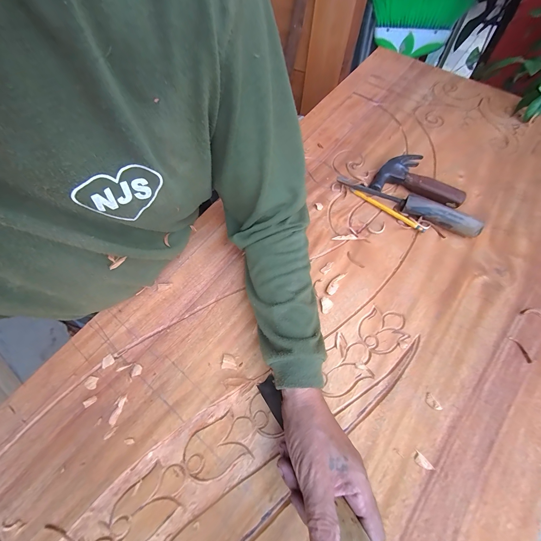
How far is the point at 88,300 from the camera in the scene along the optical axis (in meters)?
0.318

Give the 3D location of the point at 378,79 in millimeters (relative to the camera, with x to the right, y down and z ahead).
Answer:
(257, -452, 604)

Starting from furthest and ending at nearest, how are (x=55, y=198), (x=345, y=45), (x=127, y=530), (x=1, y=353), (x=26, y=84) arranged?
(x=1, y=353)
(x=345, y=45)
(x=127, y=530)
(x=55, y=198)
(x=26, y=84)

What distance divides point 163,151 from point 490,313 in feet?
1.548

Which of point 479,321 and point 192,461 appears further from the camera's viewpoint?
point 479,321

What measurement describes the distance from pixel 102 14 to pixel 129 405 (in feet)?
1.265

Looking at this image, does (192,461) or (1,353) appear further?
(1,353)

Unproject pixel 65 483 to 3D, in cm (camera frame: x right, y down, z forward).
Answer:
(-24.4, 25.4, 30.3)

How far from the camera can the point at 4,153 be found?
0.509 feet

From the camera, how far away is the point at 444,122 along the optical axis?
1.780 ft

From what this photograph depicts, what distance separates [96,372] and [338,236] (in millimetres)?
417

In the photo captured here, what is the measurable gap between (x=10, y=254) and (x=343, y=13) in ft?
3.430

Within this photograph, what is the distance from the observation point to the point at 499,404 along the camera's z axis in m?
0.326

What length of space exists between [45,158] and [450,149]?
63.2 cm

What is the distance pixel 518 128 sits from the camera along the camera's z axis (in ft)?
1.732

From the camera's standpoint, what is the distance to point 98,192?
0.211 meters

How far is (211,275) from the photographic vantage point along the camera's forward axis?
16.16 inches

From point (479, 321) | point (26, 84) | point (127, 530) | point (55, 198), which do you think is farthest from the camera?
point (479, 321)

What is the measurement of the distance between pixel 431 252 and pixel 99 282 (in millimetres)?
483

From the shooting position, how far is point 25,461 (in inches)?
12.39

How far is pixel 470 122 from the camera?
1.777ft

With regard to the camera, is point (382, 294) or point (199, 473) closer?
point (199, 473)

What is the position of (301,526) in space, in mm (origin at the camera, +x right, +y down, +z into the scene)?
(34, 283, 282)
